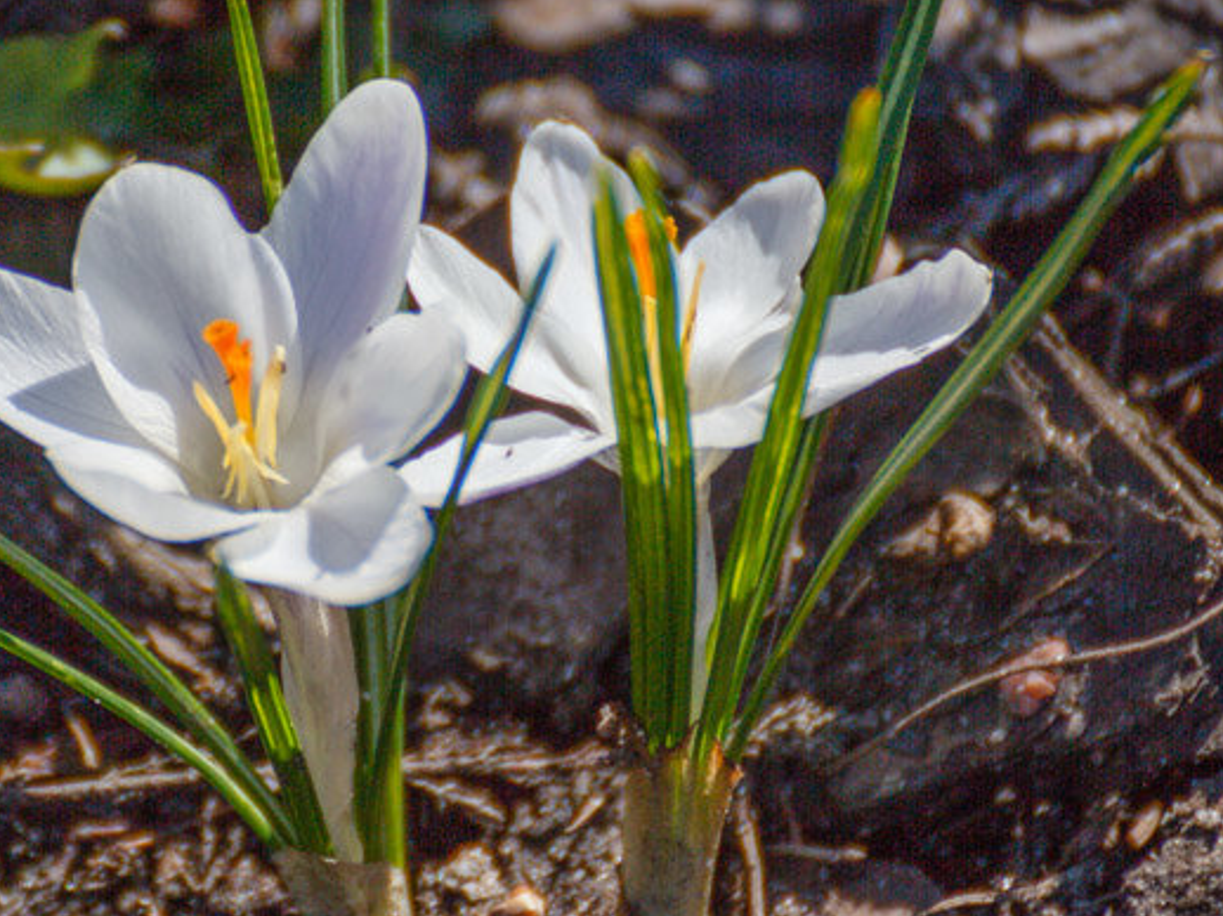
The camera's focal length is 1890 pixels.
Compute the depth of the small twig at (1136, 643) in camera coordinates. Somewhere near 8.4 in.
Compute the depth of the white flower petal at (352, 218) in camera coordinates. Somewhere near 7.1 in.
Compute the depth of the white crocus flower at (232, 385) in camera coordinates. Somewhere near 7.0 in.
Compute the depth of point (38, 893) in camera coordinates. Somewhere near 8.5 in.
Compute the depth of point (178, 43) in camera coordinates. Somewhere near 10.4 in.
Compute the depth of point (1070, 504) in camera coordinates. Somewhere near 8.8 in.
